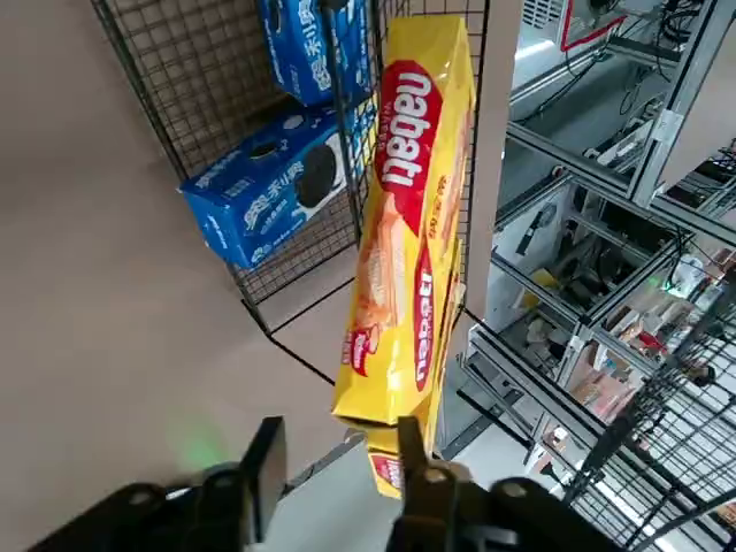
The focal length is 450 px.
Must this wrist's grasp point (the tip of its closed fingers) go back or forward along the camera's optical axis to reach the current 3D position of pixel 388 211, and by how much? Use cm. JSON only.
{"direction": "forward", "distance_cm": 4.6}

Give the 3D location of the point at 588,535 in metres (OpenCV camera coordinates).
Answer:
(0.042, 0.050, 0.086)

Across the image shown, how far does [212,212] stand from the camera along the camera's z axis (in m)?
0.298

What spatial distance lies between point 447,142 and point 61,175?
281 mm

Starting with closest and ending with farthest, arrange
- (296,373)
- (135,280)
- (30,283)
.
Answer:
(30,283) < (135,280) < (296,373)

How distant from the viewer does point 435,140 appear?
0.208 m

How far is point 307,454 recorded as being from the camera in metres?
0.820

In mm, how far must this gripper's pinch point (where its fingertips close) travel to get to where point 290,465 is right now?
720

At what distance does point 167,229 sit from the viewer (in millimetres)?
397

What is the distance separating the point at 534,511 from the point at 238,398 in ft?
1.839

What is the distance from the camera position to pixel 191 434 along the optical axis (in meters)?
0.584

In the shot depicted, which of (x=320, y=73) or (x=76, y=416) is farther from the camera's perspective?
(x=76, y=416)

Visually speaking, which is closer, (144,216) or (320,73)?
(320,73)

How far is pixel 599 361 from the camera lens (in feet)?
6.374

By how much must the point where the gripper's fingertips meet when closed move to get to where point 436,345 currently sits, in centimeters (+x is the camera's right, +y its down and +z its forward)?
(5.0, -1.2, 12.3)

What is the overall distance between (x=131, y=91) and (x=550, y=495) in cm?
35.5

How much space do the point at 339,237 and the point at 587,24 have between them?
122.0 centimetres

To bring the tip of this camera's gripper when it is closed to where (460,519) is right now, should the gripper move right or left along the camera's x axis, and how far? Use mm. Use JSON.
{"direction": "right", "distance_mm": 26}

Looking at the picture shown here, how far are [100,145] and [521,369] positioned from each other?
81.7 cm

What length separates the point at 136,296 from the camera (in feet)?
1.366

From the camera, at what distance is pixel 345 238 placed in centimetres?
53.7

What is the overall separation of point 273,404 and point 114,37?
0.510 m

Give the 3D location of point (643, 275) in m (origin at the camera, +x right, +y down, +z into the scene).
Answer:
(1.125, -0.011, 1.817)

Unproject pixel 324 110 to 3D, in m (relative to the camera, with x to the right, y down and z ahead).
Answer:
(-0.035, -0.133, 0.353)

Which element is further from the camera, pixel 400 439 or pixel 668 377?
pixel 668 377

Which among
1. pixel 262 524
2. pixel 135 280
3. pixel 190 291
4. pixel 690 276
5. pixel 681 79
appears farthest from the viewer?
pixel 690 276

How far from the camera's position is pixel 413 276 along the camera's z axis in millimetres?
211
